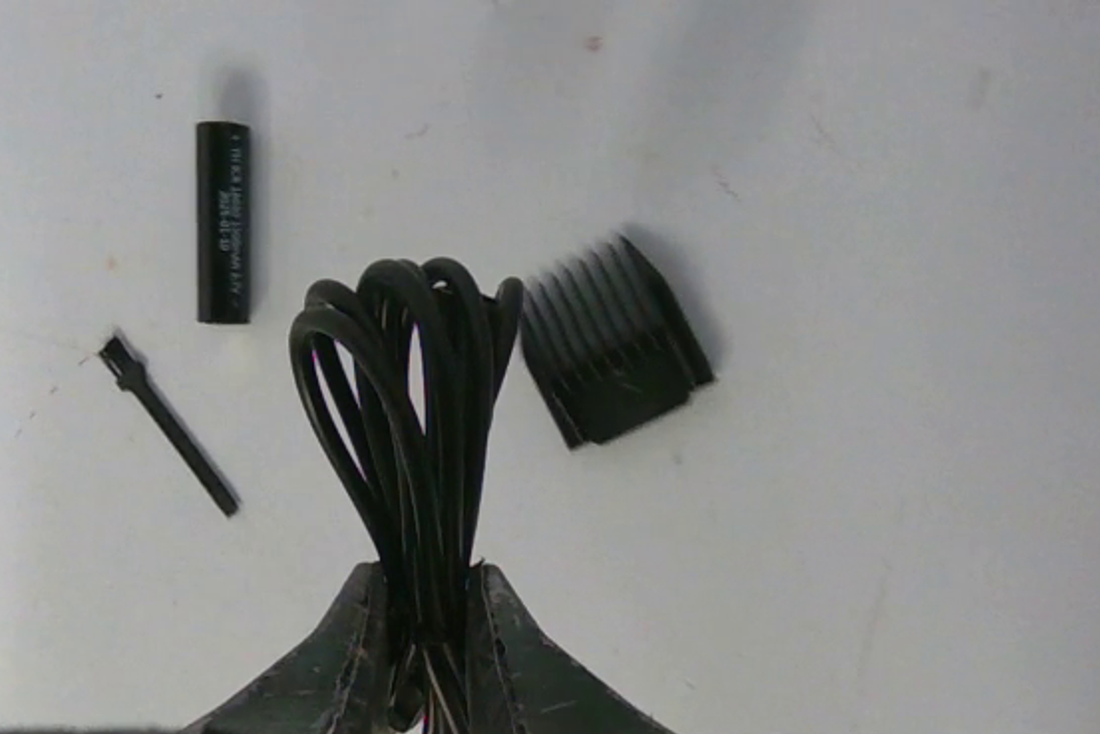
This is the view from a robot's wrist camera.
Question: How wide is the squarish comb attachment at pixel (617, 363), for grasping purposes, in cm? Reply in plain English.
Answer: For the squarish comb attachment at pixel (617, 363), the width is 4.8 centimetres.

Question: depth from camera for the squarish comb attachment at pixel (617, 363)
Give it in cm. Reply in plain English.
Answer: Looking through the camera, the squarish comb attachment at pixel (617, 363) is about 26.0 centimetres away.

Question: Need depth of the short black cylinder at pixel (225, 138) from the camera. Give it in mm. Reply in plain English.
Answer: From where the picture was taken, the short black cylinder at pixel (225, 138) is about 276 millimetres away.

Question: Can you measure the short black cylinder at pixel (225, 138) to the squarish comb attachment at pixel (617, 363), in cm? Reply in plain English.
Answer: From the short black cylinder at pixel (225, 138) to the squarish comb attachment at pixel (617, 363) it is 14.5 centimetres.

